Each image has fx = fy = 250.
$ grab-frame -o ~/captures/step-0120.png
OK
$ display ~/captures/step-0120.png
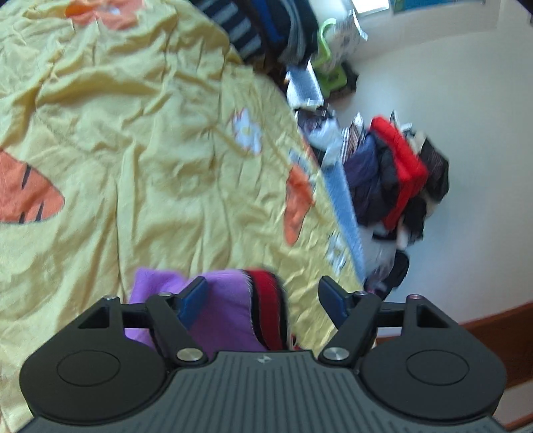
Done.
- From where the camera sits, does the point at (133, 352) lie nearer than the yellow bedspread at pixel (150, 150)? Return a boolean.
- true
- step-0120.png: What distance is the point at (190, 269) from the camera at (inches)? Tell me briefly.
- Close to 7.7 inches.
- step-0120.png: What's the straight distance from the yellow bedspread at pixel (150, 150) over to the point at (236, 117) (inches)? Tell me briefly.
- The distance is about 6.1 inches.
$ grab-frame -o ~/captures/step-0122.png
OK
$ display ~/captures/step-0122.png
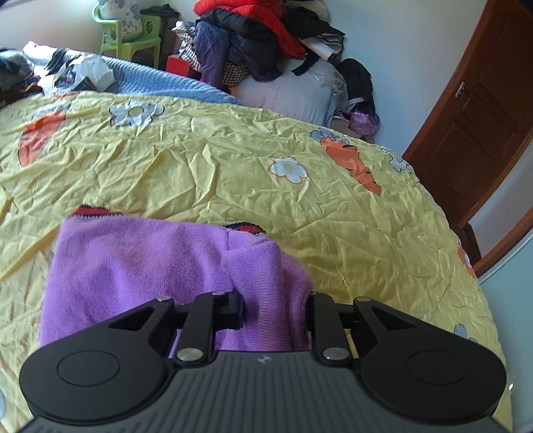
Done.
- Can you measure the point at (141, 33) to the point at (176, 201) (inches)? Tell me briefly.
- About 78.3 inches apart.
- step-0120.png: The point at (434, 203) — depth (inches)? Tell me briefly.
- Somewhere near 58.9 inches.
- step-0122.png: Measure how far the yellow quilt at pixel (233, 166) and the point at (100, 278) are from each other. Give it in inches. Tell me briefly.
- Roughly 9.4 inches.
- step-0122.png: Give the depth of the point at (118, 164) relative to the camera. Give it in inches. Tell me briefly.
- That's 11.1 inches.
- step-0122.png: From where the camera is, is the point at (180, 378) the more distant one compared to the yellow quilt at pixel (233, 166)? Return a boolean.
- false
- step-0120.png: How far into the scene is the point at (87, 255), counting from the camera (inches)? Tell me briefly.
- Maybe 5.1 inches.
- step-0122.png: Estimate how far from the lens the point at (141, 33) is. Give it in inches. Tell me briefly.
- It's 53.0 inches away.
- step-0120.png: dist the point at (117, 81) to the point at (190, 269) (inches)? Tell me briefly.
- Straight line: 6.7 inches.
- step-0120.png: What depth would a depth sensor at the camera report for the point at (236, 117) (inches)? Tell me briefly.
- Its depth is about 12.0 inches.
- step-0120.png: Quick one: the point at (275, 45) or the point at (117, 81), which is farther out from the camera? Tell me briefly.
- That would be the point at (275, 45).
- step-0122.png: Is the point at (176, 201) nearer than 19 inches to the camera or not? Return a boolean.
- true
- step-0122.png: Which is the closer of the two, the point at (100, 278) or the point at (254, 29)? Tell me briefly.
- The point at (100, 278), it seems.
